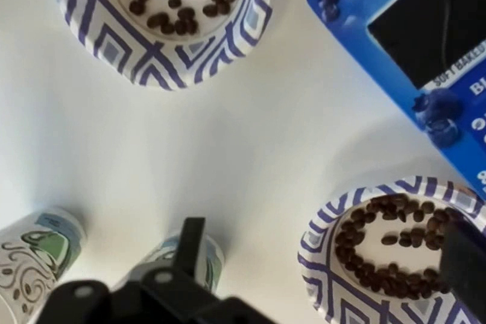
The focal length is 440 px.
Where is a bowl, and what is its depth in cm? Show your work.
Position in the image: (173, 61)
Opposite edges: (72, 31), (263, 31)
Span in the image = 263 - 72 = 191 px
True span ≈ 12.9 cm
Distance from the camera = focal length * true span / span in the image = 440 * 12.9 / 191 = 29.7 cm
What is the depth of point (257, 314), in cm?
9.3
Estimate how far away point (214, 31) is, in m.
0.30
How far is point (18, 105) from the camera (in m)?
0.38
